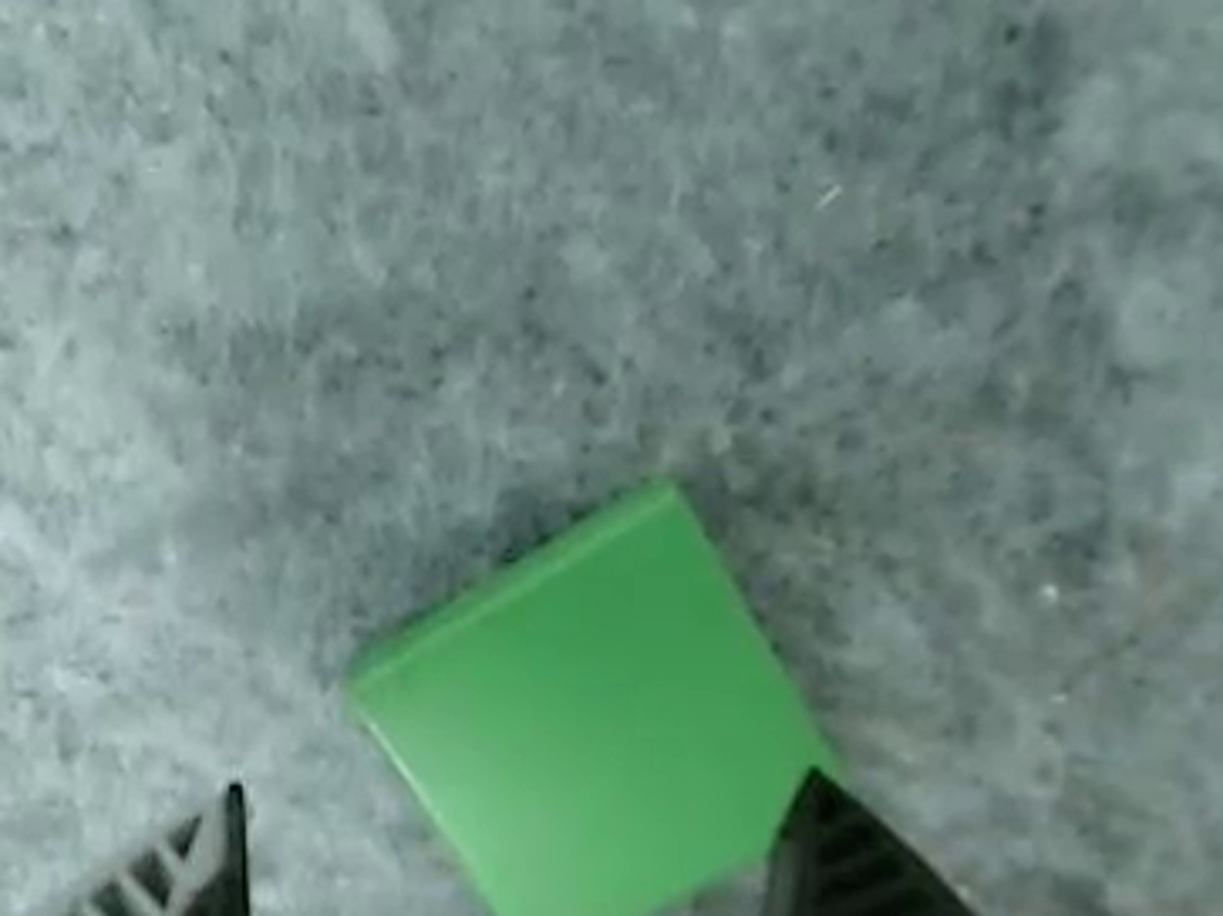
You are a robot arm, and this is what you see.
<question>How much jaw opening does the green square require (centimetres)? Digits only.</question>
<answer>3.4</answer>
